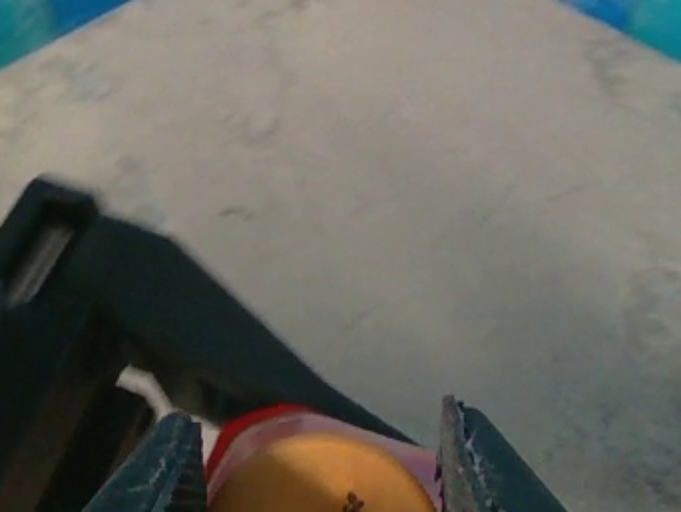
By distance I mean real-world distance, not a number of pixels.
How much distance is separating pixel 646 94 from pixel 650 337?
209 millimetres

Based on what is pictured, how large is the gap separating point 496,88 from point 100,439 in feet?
1.541

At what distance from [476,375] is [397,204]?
13.1 cm

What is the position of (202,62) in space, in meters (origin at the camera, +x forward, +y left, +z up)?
(0.610, 0.111, 0.155)

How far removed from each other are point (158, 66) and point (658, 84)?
384mm

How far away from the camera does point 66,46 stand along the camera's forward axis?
629 millimetres

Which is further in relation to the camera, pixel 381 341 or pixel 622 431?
pixel 381 341

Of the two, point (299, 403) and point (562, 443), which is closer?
point (299, 403)

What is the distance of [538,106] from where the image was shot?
1.857 ft

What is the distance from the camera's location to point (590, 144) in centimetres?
54.2

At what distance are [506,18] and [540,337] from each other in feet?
0.978

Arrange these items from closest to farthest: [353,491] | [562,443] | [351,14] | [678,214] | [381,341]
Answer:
[353,491]
[562,443]
[381,341]
[678,214]
[351,14]

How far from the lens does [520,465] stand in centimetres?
8.0

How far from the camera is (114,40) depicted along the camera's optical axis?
0.632m

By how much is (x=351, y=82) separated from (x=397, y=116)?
51 mm

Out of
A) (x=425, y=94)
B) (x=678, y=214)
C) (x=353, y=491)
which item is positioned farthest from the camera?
(x=425, y=94)

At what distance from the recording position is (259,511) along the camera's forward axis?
2.76 inches

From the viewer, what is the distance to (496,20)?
630 millimetres

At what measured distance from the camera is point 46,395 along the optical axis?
13.9 centimetres

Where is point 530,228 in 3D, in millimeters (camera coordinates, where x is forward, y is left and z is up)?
(501, -120, 18)

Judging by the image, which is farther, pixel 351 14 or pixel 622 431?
pixel 351 14

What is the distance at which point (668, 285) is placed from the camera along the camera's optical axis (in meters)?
0.471

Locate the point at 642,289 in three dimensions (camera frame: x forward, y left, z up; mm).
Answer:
(471, -178, -19)
